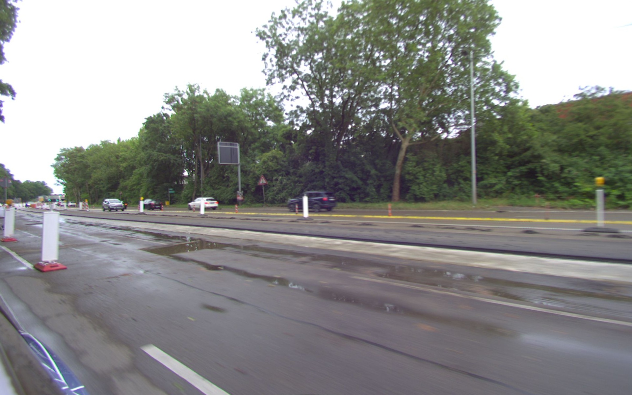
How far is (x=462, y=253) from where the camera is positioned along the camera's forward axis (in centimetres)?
780

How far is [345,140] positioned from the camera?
114 ft

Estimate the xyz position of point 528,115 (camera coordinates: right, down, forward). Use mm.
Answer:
(14535, -5256, 21938)

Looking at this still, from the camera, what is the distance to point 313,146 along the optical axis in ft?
114

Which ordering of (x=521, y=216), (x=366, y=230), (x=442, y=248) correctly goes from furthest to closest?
(x=521, y=216) → (x=366, y=230) → (x=442, y=248)

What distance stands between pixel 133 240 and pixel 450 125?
21.8 m

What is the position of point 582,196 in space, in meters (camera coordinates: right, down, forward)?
(16.02, 0.01, 19.40)

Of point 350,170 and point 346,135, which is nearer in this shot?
point 350,170

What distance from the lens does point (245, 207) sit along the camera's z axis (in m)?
38.5

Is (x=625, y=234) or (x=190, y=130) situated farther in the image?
(x=190, y=130)

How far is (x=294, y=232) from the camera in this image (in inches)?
492

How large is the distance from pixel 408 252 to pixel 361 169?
21330 millimetres

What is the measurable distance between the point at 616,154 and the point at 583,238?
16.3 metres

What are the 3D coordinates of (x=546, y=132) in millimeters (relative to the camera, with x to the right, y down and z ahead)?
(16622, -4391, 23185)

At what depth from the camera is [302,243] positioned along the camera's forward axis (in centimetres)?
1053

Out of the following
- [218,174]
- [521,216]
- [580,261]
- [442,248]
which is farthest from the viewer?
[218,174]

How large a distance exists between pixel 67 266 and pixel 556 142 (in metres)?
25.9

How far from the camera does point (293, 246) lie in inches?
393

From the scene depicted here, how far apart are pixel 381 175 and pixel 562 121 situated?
13158 millimetres

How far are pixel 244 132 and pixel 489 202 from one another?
103 feet

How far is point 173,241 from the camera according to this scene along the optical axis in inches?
469

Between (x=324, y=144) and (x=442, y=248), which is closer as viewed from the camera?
(x=442, y=248)

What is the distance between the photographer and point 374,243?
993cm
